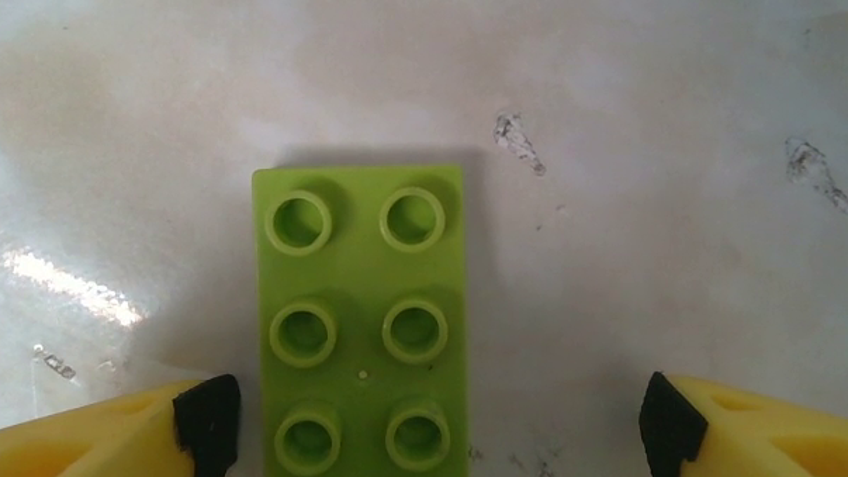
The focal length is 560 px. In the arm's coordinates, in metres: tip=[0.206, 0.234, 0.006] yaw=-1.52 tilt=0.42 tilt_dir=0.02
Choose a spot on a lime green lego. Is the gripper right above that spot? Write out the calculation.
Lime green lego: at (359, 244)
Spot straight below the gripper: (432, 403)
Gap right in the picture ≈ -0.012 m
Gap up in the picture ≈ 0.029 m
Picture right, in the arm's axes = (cos(yaw), sin(yaw)) = (cos(-1.52), sin(-1.52)) = (0.051, -0.999)
Picture up, in the arm's axes = (-sin(yaw), cos(yaw)) = (0.999, 0.051)
Move = gap right · picture right + gap up · picture up = -0.012 · (0.051, -0.999) + 0.029 · (0.999, 0.051) = (0.028, 0.013) m
New position = tip + move = (0.206, 0.234) + (0.028, 0.013) = (0.234, 0.247) m
Distance to move = √(0.028² + 0.013²) = 0.031 m
Lined up (within 0.02 m)? 0.031 ≥ 0.02, so no
